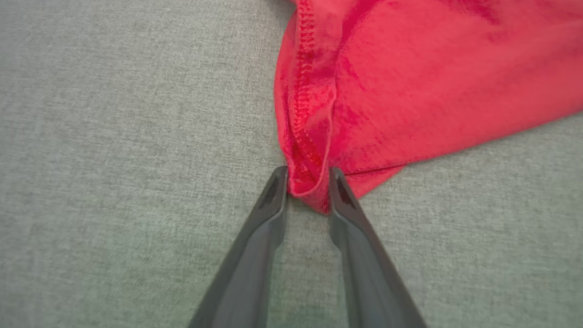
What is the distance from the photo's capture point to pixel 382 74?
0.113 metres

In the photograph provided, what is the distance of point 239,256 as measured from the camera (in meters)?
0.065

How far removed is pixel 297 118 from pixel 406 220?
60 millimetres

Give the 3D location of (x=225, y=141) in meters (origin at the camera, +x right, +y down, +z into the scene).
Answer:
(-0.028, -0.010, 0.105)

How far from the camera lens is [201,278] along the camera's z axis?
90 millimetres

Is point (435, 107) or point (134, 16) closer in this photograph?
point (435, 107)

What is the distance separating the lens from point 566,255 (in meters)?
0.089

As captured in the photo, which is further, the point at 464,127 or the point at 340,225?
the point at 464,127

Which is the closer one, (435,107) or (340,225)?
(340,225)

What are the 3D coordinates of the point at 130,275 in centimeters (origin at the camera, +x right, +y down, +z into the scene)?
(-6.0, 4.1, 9.0)

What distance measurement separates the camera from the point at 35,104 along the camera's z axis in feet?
0.363

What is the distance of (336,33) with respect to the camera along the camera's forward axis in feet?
0.325

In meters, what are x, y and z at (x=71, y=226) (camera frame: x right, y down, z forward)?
(-0.086, 0.024, 0.093)

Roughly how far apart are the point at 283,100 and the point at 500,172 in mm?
101

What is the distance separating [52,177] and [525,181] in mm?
202

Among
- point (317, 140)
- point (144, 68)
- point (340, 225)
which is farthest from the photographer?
point (144, 68)

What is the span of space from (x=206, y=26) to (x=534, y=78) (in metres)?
0.170

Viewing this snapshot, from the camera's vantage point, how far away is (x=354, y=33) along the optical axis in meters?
0.123

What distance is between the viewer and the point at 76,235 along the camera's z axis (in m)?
0.092

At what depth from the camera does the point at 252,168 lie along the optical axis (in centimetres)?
10.1

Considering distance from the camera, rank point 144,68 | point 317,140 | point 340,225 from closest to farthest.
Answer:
1. point 340,225
2. point 317,140
3. point 144,68

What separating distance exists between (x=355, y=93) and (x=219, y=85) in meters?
0.064

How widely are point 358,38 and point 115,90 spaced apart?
122 millimetres
